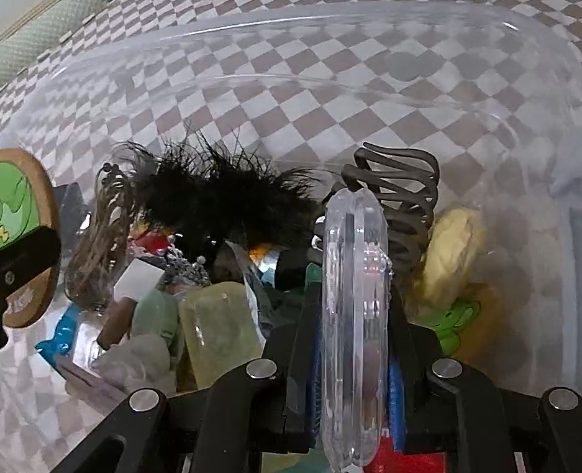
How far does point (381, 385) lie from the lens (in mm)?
88

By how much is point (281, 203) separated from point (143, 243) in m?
0.12

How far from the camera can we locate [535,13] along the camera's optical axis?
0.39m

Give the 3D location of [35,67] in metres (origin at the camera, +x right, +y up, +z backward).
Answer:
(-0.704, 0.412, -0.782)

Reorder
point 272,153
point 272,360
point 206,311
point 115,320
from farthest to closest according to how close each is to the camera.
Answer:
point 272,153 → point 115,320 → point 206,311 → point 272,360

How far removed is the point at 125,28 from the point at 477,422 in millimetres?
894

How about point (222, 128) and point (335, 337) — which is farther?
point (222, 128)

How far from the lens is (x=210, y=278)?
0.915ft

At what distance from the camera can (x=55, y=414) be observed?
328 millimetres

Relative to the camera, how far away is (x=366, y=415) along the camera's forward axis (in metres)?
0.09

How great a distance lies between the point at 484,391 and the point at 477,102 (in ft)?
1.22

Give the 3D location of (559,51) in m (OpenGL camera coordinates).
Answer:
(0.110, 0.076, -0.117)

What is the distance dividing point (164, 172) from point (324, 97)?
0.21 metres

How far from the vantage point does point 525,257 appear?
269 millimetres

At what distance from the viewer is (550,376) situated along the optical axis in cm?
21.9

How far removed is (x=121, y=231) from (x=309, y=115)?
240 mm

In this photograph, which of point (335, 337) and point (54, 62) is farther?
point (54, 62)

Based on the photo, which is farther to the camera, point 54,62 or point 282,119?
point 54,62

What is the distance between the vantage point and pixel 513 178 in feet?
0.99

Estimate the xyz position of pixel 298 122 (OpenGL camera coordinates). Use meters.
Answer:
(0.007, 0.126, -0.414)

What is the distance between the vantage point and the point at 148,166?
322mm

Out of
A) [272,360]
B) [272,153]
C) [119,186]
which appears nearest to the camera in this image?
[272,360]

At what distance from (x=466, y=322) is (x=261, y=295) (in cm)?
11.2
